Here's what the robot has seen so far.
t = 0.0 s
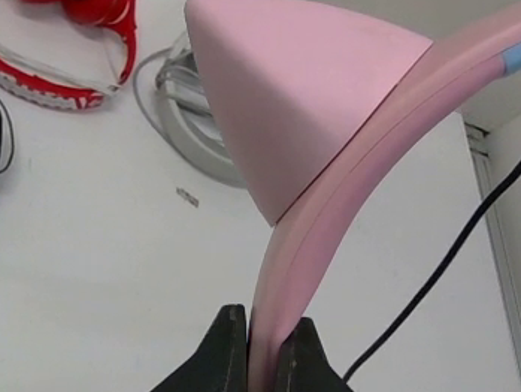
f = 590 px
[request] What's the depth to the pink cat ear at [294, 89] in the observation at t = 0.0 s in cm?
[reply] 11.5 cm, roughly.
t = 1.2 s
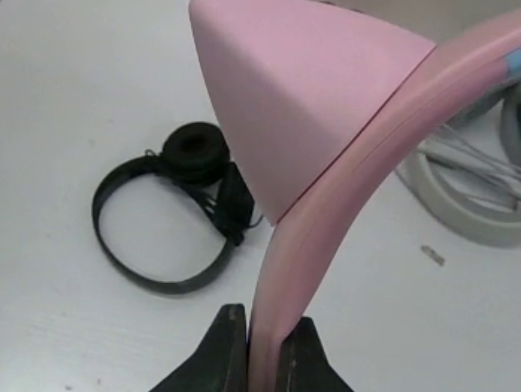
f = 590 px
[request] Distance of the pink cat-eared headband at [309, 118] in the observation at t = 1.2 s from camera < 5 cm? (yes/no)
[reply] No.
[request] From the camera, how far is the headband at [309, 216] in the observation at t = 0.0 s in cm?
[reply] Around 11.6 cm.
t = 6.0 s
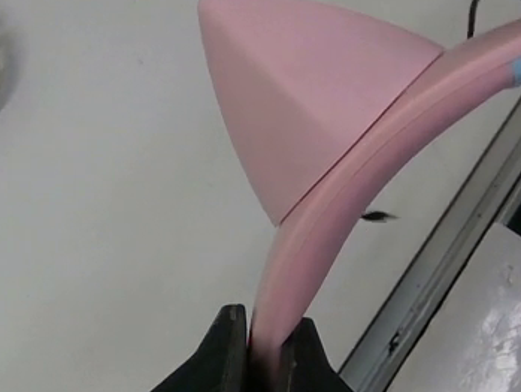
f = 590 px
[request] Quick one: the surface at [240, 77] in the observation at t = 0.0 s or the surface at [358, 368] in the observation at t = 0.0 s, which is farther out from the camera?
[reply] It would be the surface at [358, 368] in the observation at t = 0.0 s.
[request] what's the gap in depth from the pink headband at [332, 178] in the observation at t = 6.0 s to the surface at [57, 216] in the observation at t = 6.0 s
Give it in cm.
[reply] About 44.1 cm.
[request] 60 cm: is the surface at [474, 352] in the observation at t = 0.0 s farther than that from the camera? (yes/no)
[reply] Yes.
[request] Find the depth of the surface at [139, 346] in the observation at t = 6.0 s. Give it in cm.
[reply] About 50.2 cm.
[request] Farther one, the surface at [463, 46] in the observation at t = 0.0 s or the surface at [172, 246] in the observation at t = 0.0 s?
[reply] The surface at [172, 246] in the observation at t = 0.0 s is the more distant one.
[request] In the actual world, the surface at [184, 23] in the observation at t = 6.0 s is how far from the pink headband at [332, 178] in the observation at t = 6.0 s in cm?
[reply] Roughly 57.2 cm in a straight line.
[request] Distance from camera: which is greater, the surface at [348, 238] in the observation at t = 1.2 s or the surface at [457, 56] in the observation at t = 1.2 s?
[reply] It's the surface at [348, 238] in the observation at t = 1.2 s.
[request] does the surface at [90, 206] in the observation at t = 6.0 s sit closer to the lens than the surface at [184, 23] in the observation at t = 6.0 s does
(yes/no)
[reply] Yes.
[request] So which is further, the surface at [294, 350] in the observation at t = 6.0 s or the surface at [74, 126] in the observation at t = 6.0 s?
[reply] The farther one is the surface at [74, 126] in the observation at t = 6.0 s.
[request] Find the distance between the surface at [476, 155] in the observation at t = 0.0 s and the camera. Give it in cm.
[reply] Depth: 110.1 cm.
